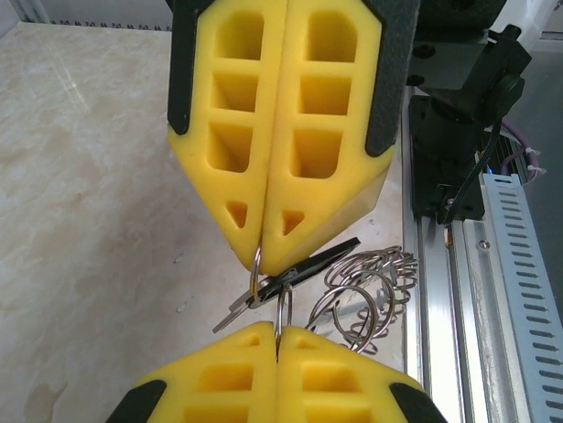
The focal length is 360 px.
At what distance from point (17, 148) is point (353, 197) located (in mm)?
530

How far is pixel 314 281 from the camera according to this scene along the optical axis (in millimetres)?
336

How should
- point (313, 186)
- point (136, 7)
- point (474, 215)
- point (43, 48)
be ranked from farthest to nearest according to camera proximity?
point (136, 7) → point (43, 48) → point (474, 215) → point (313, 186)

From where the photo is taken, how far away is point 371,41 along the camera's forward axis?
2.81 inches

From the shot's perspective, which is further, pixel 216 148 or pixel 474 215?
pixel 474 215

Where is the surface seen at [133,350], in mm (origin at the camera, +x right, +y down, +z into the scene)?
(-126, 118, 301)

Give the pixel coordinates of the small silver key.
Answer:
(237, 312)

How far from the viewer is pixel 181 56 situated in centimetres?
7.9

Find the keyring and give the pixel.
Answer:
[368, 283]

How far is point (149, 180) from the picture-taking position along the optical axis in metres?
0.418

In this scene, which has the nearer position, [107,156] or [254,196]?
[254,196]

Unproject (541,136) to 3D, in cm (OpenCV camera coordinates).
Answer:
(32.2, -9.2, 44.6)

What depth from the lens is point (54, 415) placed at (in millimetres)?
272

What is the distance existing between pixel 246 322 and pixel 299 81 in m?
0.272

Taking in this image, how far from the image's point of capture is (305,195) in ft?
0.253

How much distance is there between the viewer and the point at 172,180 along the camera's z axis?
417mm

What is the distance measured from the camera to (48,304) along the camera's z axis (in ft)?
1.074

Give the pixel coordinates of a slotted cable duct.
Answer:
(528, 292)

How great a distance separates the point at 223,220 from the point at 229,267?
0.897ft

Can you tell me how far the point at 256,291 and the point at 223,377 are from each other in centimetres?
2.2
